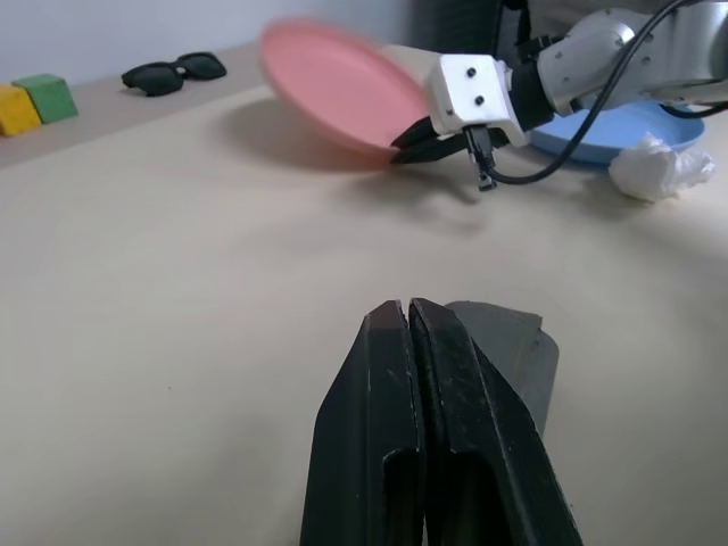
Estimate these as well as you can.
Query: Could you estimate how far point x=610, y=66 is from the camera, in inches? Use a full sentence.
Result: Point x=610, y=66 sits 11.1 in from the camera.
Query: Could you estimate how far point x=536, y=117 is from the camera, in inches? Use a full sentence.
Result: Point x=536, y=117 sits 12.7 in from the camera.
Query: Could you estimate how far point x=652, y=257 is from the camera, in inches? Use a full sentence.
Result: Point x=652, y=257 sits 12.1 in from the camera.
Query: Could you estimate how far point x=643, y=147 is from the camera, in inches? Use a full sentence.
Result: Point x=643, y=147 sits 13.9 in from the camera.
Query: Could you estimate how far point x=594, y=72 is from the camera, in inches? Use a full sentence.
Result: Point x=594, y=72 sits 11.4 in from the camera.
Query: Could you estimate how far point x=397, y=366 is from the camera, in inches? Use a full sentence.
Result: Point x=397, y=366 sits 2.8 in from the camera.
